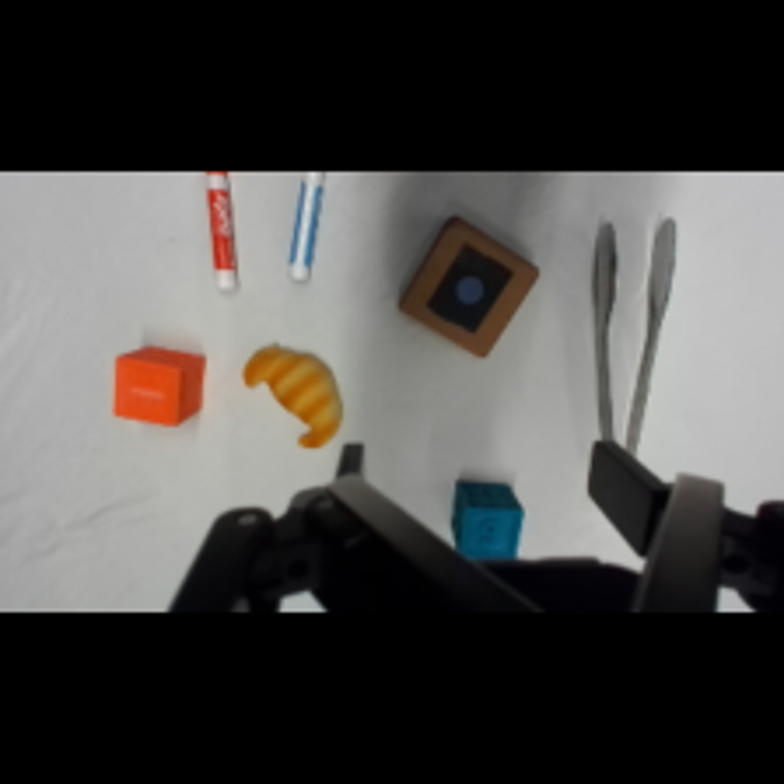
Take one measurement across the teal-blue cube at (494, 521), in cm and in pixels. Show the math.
True span ≈ 6.6 cm
Endpoints: (453, 521), (523, 521)
Apparent span = 523 − 453 = 70 px
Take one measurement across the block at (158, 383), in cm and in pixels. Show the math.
True span ≈ 6.2 cm
Endpoints: (155, 421), (162, 351)
Apparent span = √((162 − 155)² + (421 − 351)²) = 70 px
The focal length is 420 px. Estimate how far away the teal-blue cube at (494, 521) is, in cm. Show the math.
Distance = focal length × true span ÷ apparent span = 420 × 6.6 ÷ 70 = 39.6 cm
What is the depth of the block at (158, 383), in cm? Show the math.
Distance = focal length × true span ÷ apparent span = 420 × 6.2 ÷ 70 = 37.2 cm
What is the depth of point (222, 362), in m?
0.41
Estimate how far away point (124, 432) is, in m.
0.43
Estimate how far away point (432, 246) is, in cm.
36.0
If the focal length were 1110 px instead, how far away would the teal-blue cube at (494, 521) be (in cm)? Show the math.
Distance = focal length × true span ÷ apparent span = 1110 × 6.6 ÷ 70 = 104.7 cm
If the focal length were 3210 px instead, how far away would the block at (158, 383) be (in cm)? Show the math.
Distance = focal length × true span ÷ apparent span = 3210 × 6.2 ÷ 70 = 284.3 cm
